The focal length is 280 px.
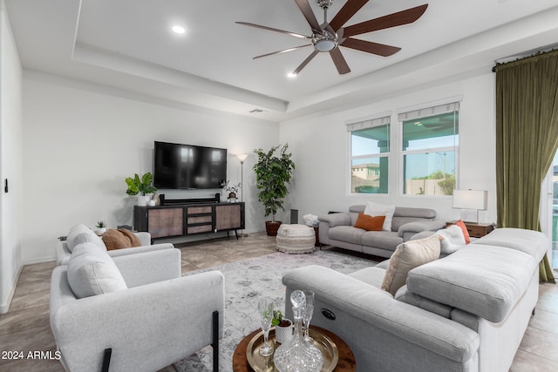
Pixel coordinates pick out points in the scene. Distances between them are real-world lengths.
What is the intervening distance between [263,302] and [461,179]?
13.1 ft

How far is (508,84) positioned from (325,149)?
3.15 metres

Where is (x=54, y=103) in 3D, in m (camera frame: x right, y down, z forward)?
(-3.34, -1.23, 4.19)

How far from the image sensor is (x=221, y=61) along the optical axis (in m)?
4.10

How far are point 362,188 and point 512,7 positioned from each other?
332 centimetres

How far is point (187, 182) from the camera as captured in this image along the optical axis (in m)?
5.36

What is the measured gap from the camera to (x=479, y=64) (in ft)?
12.6

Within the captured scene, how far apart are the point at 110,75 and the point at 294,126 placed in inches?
151

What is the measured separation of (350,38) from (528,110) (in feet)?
8.13

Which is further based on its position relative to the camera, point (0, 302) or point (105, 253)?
point (0, 302)

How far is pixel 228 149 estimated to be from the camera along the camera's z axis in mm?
6238

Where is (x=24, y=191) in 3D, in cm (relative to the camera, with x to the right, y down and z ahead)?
(-359, 7, 398)

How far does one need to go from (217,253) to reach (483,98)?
14.9 ft

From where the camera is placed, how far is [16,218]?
11.2ft

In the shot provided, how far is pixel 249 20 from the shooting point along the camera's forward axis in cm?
316

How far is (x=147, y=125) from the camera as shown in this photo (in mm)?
5102

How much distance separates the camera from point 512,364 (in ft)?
5.86

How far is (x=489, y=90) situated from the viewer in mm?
3846

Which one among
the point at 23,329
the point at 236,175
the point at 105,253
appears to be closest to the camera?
the point at 105,253

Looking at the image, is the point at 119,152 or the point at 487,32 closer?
the point at 487,32

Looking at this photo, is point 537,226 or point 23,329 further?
point 537,226

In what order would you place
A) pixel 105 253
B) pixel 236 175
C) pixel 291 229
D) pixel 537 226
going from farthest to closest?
1. pixel 236 175
2. pixel 291 229
3. pixel 537 226
4. pixel 105 253

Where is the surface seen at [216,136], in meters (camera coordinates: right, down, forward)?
(-1.34, -1.07, 6.05)
